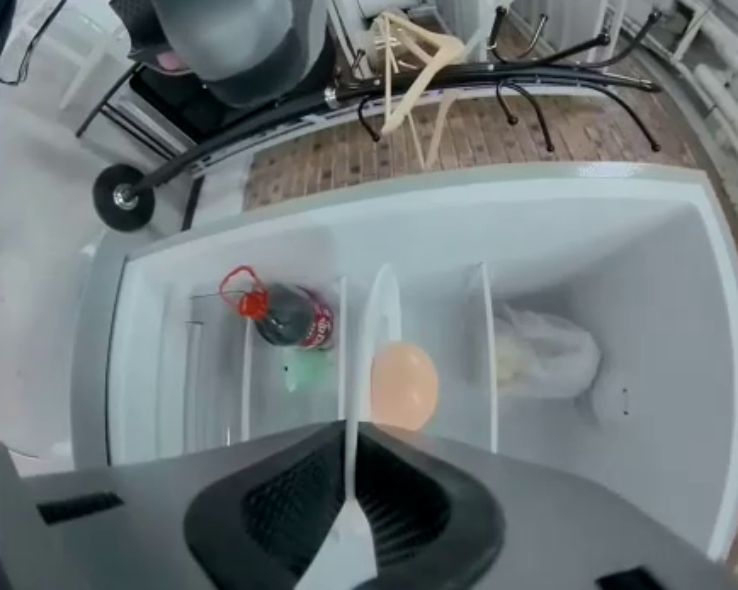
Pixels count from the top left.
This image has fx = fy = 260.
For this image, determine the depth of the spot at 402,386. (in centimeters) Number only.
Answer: 13.2
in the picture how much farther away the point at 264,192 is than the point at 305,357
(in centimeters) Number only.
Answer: 56.3
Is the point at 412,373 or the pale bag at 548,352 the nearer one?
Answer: point at 412,373
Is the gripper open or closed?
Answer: The gripper looks closed around a thin white object.
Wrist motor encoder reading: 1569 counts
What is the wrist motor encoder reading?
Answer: The wrist motor encoder reads 1569 counts.
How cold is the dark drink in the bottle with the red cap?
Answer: I can't tell its temperature from a photo.
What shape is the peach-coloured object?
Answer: Rounded, roughly oval
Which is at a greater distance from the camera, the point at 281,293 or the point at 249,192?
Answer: point at 249,192
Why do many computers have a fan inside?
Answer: The fan moves air over the hot parts to keep them from overheating.
